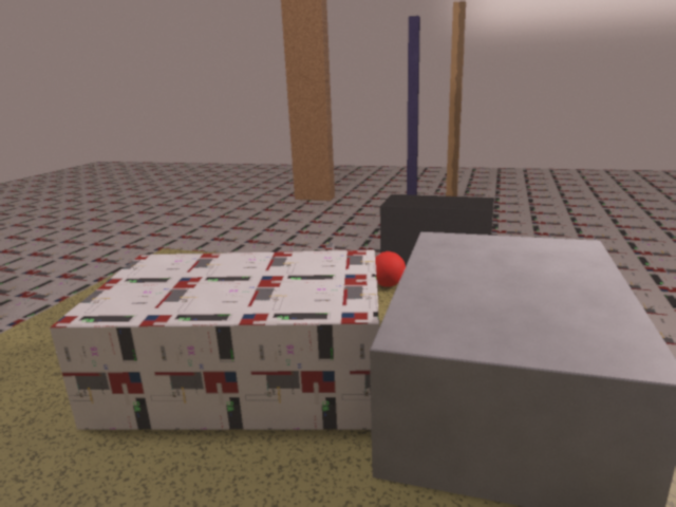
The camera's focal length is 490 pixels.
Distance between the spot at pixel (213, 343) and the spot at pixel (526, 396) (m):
0.205
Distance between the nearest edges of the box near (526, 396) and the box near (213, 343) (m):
0.004
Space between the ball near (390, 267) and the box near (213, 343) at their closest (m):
0.097
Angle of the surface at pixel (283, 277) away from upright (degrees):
90
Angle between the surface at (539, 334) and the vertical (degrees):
90
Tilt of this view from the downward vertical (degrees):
70
